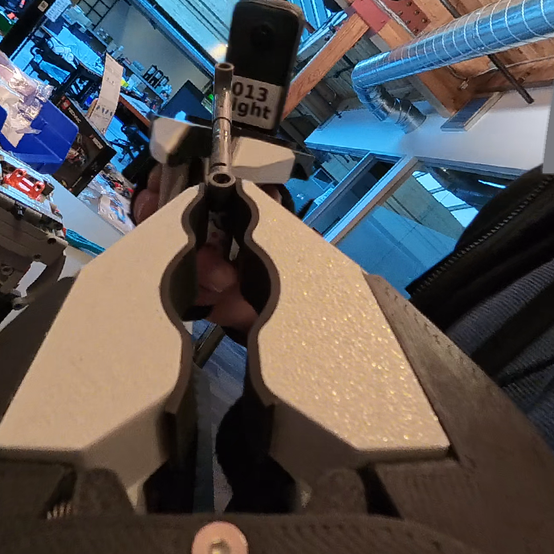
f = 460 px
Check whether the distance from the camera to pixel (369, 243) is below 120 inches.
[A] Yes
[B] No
[B] No
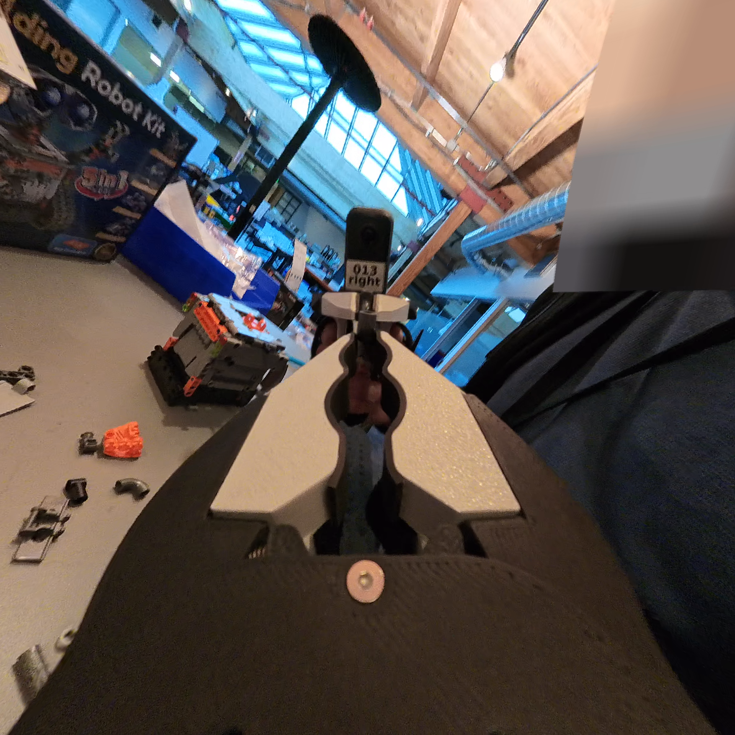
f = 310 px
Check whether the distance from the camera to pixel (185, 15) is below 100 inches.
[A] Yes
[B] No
[B] No
